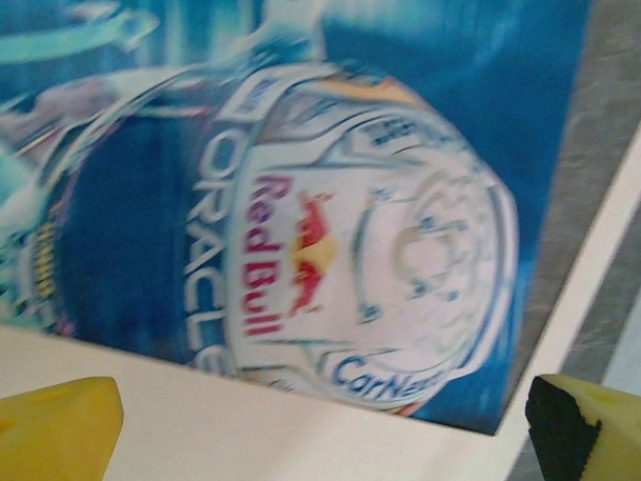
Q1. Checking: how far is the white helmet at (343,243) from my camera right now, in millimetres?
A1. The white helmet at (343,243) appears at a camera distance of 139 millimetres.

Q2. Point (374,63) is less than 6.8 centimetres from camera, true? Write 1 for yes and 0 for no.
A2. 0

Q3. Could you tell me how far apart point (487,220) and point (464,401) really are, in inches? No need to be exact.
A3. The distance separating point (487,220) and point (464,401) is roughly 3 inches.

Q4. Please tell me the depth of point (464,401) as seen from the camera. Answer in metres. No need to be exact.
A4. Point (464,401) lies at roughly 0.18 metres from the camera.

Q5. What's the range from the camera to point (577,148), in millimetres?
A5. Point (577,148) has a depth from the camera of 180 millimetres.

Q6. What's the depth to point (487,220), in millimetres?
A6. The distance between the lens and point (487,220) is 166 millimetres.

